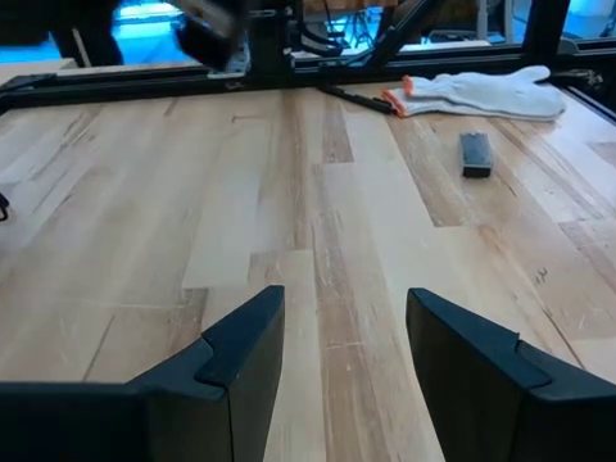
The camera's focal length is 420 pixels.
Could you estimate how far the surface at <404, 118> is from the camera? Answer in cm.
Answer: 46.5 centimeters
how far the surface at <384, 239> from the surface at <354, 238>
Answer in cm.
Answer: 2.1 centimeters
How far does the surface at <279, 298> lie from the point of view of this shot? Answer in cm.
Answer: 9.8 centimeters
Could you estimate how far the surface at <398, 275> is from the camera? Answer in cm.
Answer: 26.6 centimeters
How much farther than the surface at <330, 439> is the surface at <62, 91> from the camera? Answer in cm.
Answer: 38.0 centimeters
In the actual world, the surface at <330, 439> is how far from the surface at <398, 275>? Answer in cm.
Answer: 11.5 centimeters
